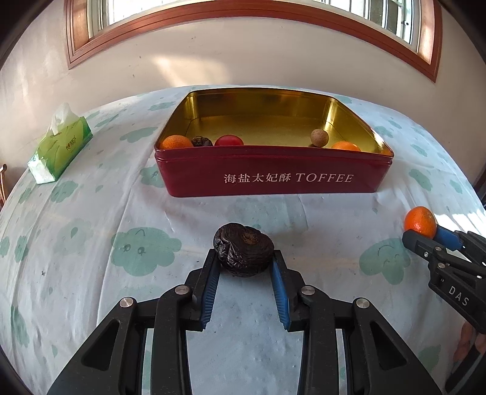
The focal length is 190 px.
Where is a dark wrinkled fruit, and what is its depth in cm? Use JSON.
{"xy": [244, 252], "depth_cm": 10.4}
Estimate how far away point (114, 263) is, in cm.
12.1
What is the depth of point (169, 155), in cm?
13.3
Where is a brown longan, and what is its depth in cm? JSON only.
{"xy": [320, 137], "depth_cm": 21.0}
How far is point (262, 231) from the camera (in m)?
0.145
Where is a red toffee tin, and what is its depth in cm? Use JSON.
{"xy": [273, 176], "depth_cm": 15.4}
